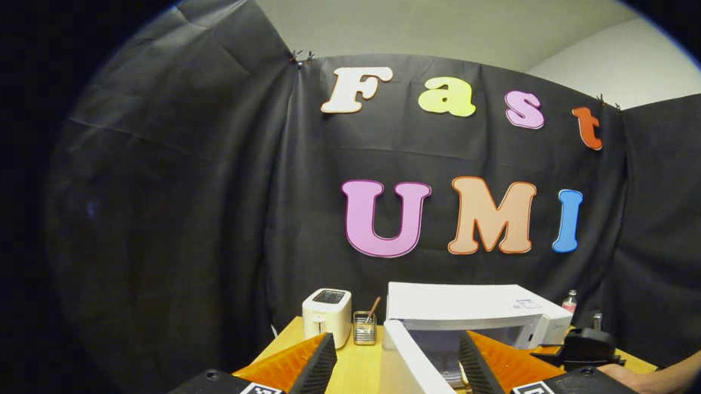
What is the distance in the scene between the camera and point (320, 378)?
92 mm

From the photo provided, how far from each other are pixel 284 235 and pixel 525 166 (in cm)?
95.6

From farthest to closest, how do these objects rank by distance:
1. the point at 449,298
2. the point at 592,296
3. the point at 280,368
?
1. the point at 592,296
2. the point at 449,298
3. the point at 280,368

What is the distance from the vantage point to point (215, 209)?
25.36 inches

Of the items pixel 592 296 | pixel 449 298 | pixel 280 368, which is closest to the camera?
pixel 280 368

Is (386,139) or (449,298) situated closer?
(449,298)

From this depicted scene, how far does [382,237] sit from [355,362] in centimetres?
46.6

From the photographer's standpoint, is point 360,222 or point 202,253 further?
point 360,222

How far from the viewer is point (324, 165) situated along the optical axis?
2.880 ft

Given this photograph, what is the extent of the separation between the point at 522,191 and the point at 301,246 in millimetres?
850

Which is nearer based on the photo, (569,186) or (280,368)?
(280,368)

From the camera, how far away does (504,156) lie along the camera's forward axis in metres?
0.763

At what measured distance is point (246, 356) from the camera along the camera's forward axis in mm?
646

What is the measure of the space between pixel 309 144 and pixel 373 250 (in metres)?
0.503

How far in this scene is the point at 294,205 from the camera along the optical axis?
0.870 m

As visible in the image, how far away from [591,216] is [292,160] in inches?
50.18

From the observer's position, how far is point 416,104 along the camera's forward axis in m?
0.856

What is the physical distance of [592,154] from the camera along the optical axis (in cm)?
68.4

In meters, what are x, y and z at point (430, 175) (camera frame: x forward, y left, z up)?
(0.799, -0.272, 0.089)

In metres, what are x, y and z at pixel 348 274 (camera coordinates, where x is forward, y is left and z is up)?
(0.804, 0.012, -0.303)

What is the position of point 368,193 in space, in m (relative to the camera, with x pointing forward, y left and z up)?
(0.833, -0.062, 0.014)

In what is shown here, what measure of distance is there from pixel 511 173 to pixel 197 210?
3.431 ft

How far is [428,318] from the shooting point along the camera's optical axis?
336 mm
